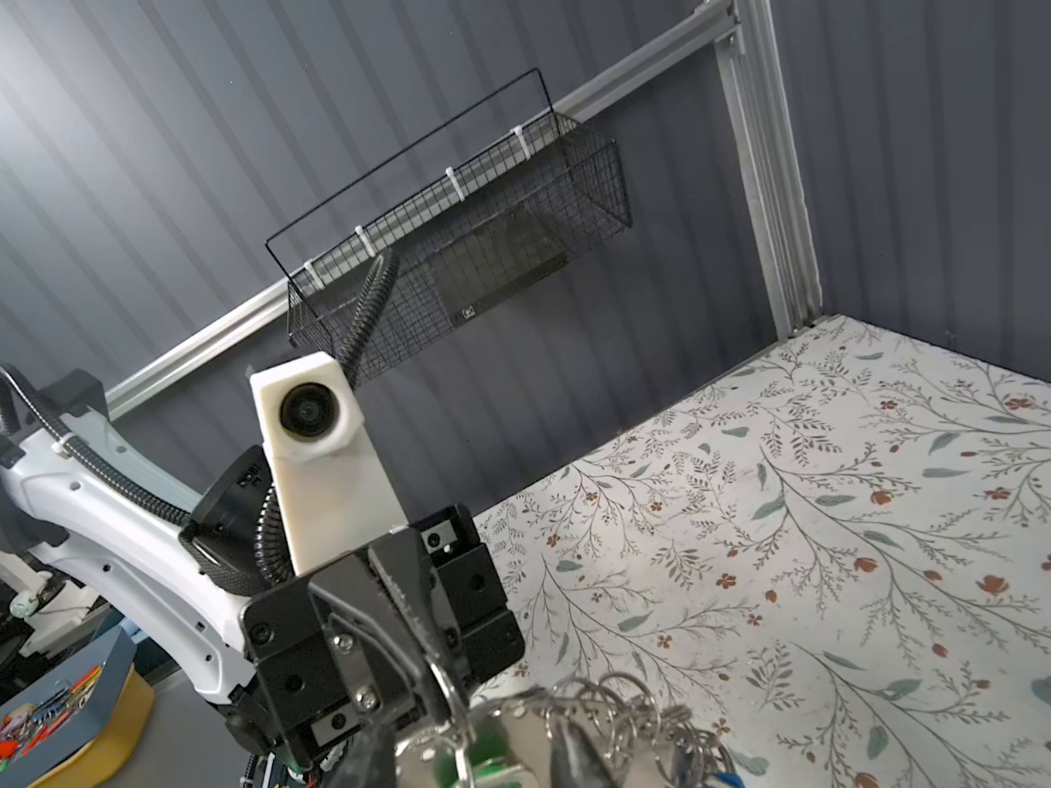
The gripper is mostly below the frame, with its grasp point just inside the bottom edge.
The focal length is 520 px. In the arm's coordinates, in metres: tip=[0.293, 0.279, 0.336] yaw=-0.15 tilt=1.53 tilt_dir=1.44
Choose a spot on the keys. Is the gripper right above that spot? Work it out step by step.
Keys: at (482, 772)
Where the gripper would land: below the picture
Gap right in the picture ≈ -0.013 m
Gap up in the picture ≈ 0.017 m
Picture right, in the arm's axes = (cos(yaw), sin(yaw)) = (cos(-0.15), sin(-0.15)) = (0.989, -0.149)
Picture up, in the arm's axes = (-sin(yaw), cos(yaw)) = (0.149, 0.989)
Move = gap right * picture right + gap up * picture up = -0.013 * (0.989, -0.149) + 0.017 * (0.149, 0.989) = (-0.010, 0.019) m
New position = tip + move = (0.293, 0.279) + (-0.010, 0.019) = (0.283, 0.298) m
Distance to move = sqrt((-0.010)^2 + 0.019^2) = 0.021 m
Lined up (within 0.02 m)? 0.021 >= 0.02, so no
